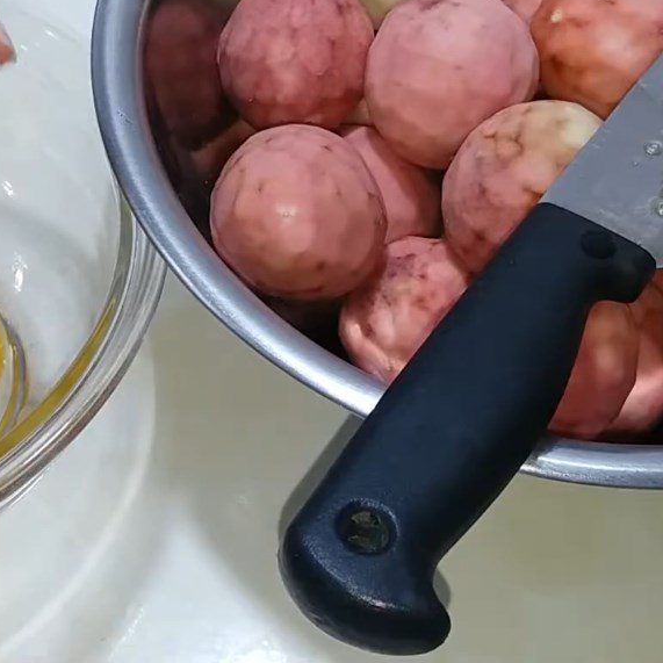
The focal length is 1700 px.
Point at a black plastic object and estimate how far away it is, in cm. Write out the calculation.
Pixel: (451, 433)
Opposite edges: (322, 628), (593, 224)
Span in pixels = √((593 − 322)² + (628 − 224)²) = 486 px
Physical span ≈ 12.5 cm
Distance from the camera = focal length × physical span / span in pixels = 1700 × 12.5 / 486 = 43.7 cm
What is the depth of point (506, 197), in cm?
50.0
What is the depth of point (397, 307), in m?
0.514
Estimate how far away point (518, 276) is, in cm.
45.7
